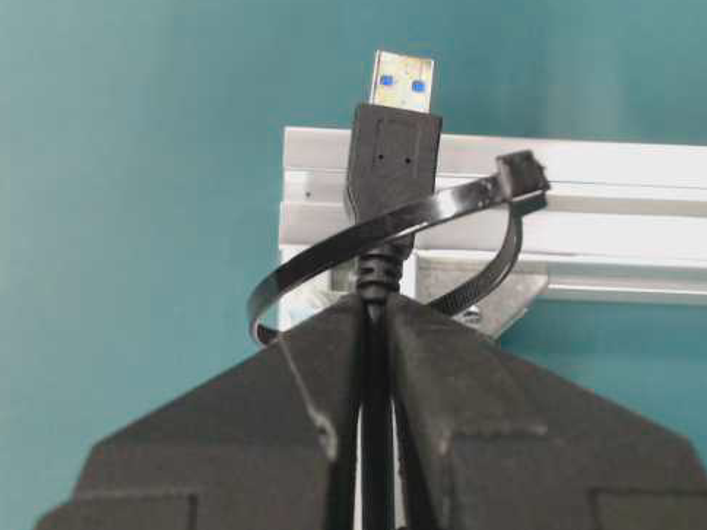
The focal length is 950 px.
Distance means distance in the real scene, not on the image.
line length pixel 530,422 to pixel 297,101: 166 millimetres
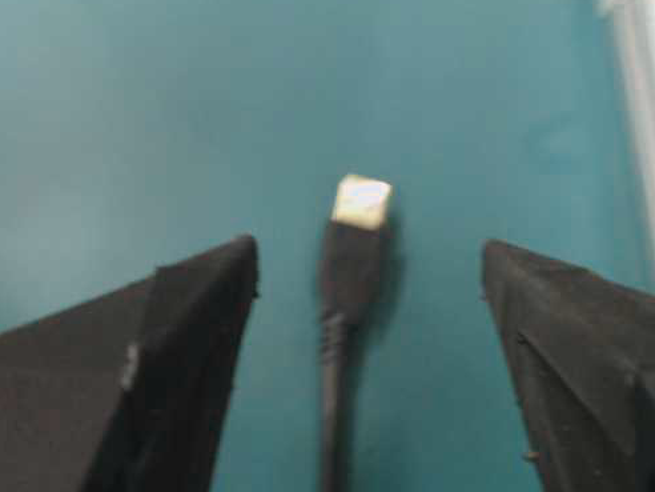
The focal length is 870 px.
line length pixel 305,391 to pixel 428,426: 29 millimetres
